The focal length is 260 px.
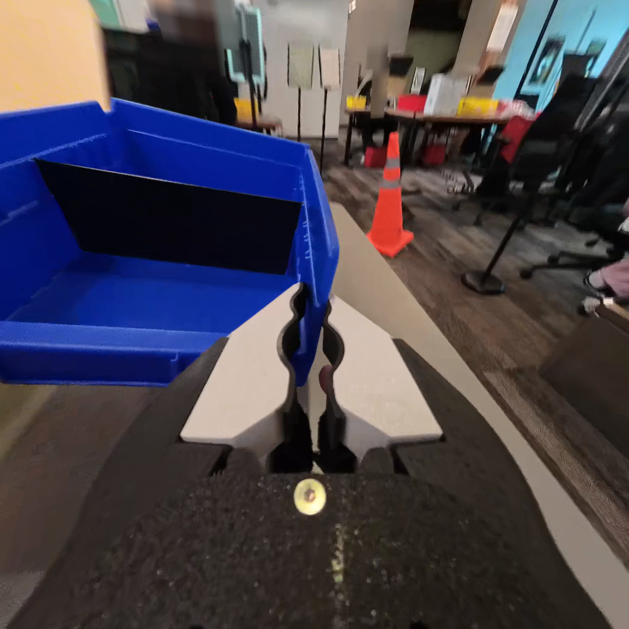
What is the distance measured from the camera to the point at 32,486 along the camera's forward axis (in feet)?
0.599

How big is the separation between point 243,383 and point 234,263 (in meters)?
0.195

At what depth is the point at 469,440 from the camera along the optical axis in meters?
0.063

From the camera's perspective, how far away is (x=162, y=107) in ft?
4.694

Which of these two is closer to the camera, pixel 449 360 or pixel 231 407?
pixel 231 407

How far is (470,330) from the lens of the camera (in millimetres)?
1322

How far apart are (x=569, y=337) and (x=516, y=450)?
112.2cm

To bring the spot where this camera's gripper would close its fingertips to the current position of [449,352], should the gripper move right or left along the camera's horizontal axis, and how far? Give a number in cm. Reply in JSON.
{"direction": "right", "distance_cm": 15.3}

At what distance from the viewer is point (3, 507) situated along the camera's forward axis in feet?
0.567

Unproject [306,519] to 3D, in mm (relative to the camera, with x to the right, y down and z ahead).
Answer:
(-1, 36, 47)

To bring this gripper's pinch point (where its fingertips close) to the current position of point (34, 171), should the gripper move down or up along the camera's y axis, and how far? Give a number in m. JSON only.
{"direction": "up", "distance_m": 0.087}

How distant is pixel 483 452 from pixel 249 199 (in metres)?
0.217

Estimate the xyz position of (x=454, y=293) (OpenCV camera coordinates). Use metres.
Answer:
(0.826, -0.123, 1.557)

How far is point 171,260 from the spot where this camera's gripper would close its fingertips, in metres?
0.165

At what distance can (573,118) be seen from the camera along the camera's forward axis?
186.7cm

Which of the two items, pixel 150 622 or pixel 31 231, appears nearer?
pixel 150 622

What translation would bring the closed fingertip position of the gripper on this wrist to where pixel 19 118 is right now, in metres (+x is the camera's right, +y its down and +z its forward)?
(-0.200, -0.119, 0.027)

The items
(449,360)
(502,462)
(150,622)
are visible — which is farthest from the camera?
(449,360)

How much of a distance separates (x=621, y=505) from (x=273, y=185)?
1.276 m

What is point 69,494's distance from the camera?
180 mm

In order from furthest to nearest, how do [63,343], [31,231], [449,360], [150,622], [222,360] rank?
[449,360]
[31,231]
[63,343]
[222,360]
[150,622]

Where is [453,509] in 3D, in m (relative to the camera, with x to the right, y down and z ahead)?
(0.025, 0.035, 0.048)

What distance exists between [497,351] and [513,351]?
7.4cm

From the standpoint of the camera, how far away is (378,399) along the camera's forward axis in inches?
2.87

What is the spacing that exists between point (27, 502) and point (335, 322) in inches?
9.63

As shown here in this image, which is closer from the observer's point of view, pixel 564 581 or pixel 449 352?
pixel 564 581

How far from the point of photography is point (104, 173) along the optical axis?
7.57 inches
